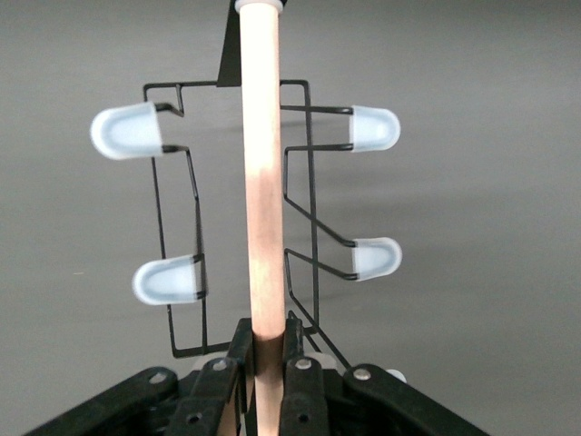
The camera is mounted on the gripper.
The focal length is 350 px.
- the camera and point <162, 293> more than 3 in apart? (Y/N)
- Y
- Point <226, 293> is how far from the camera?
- 50.6 cm.
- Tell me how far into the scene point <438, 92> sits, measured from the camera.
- Maybe 45.2 cm.
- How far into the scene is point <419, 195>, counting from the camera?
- 48.2 cm.
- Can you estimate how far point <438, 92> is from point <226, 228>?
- About 33.2 cm, straight-line.
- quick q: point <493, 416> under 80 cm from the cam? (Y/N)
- Y
